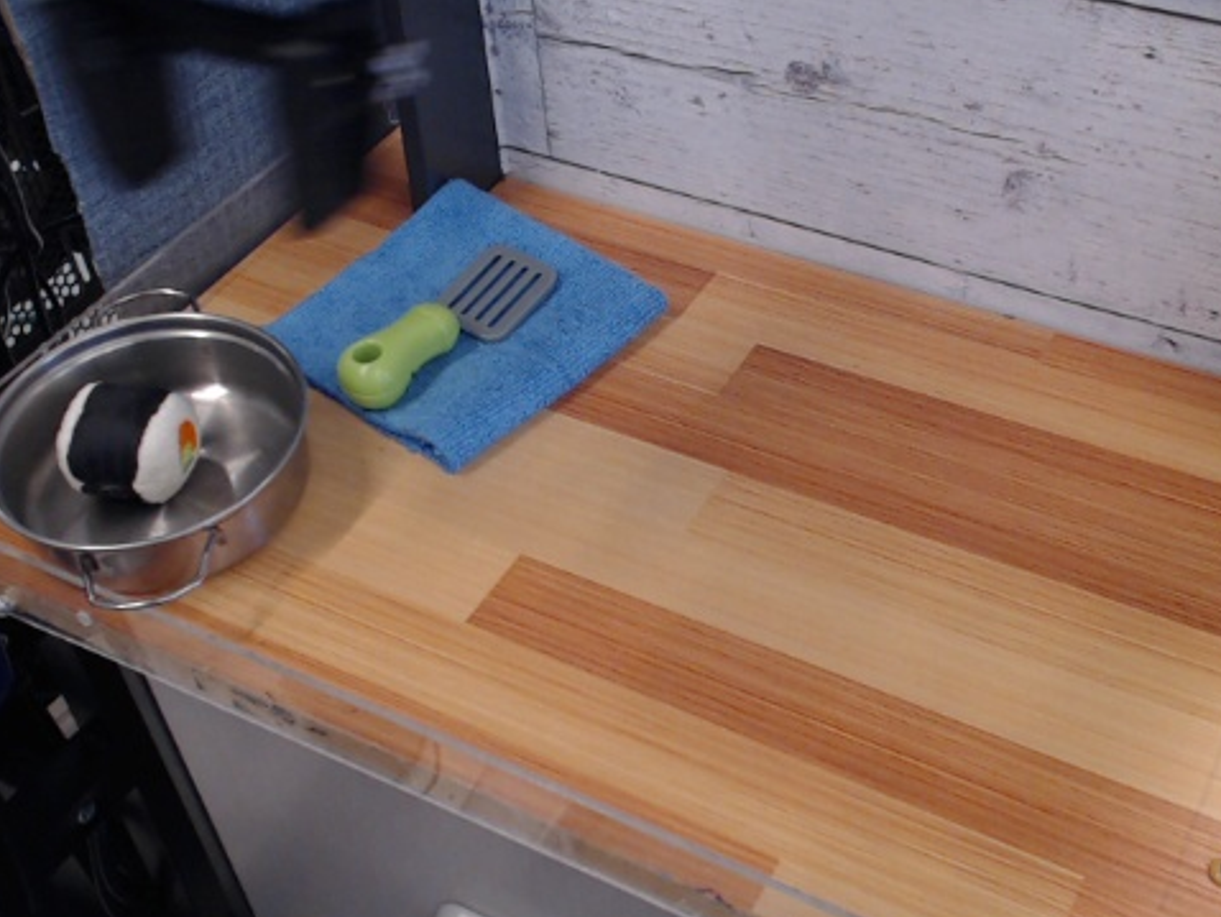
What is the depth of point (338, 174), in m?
0.36
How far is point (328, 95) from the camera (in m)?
0.35
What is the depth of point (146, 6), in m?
0.36
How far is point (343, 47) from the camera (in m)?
0.35
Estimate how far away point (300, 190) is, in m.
0.37
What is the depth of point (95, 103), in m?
0.38
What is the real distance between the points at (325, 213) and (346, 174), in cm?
1.5
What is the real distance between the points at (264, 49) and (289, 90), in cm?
1.6
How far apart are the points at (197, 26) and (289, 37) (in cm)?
3.0
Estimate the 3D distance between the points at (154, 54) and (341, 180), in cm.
6.4
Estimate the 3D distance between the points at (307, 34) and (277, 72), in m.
0.01
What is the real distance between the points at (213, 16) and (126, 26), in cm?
2.5
